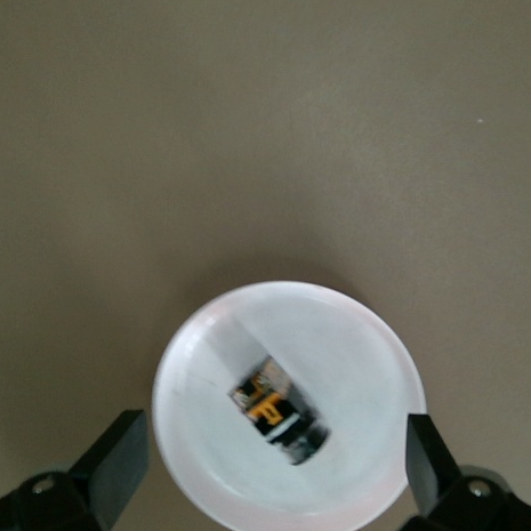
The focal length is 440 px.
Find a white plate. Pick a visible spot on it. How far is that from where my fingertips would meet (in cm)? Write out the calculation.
Where the fingertips would meet: pixel (280, 424), depth ≈ 16.4 cm
White plate: pixel (338, 352), depth ≈ 30.4 cm
Ahead = object depth − fingertip depth = 30.4 − 16.4 = 14.0 cm
Right of the fingertips ≈ 3.0 cm
Down from the fingertips ≈ 0.1 cm
Distance = √(ahead² + right² + down²) = √(14.0² + 3.0² + 0.1²) = 14.3 cm
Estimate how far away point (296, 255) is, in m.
0.31
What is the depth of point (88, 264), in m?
0.32
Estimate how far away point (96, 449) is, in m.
0.12
